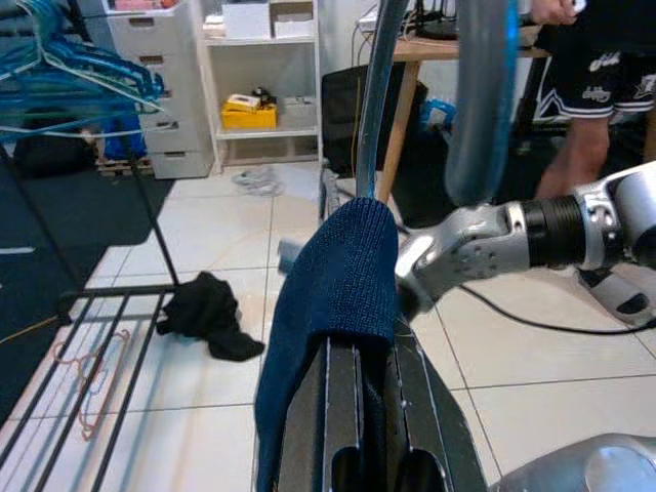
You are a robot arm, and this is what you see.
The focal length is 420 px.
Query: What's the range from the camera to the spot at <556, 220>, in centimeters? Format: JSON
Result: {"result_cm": 30.6}
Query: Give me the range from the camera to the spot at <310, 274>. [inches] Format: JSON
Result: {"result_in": 4.0}
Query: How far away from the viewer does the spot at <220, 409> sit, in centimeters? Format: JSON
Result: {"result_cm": 106.9}
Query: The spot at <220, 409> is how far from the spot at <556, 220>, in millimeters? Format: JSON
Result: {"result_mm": 991}
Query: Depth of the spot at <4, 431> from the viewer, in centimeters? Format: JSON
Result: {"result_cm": 100.9}
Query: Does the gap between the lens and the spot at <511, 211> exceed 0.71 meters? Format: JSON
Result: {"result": false}
